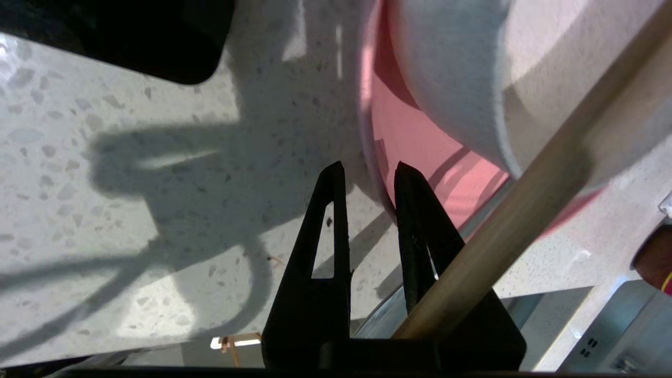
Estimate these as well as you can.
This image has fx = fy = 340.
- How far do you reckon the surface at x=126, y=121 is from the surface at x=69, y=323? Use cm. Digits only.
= 7.1
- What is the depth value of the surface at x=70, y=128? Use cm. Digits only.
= 8.8
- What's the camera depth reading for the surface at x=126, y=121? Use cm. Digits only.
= 9.3
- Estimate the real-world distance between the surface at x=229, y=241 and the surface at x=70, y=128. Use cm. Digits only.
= 5.9
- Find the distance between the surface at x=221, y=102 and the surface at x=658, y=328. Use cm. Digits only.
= 108.7
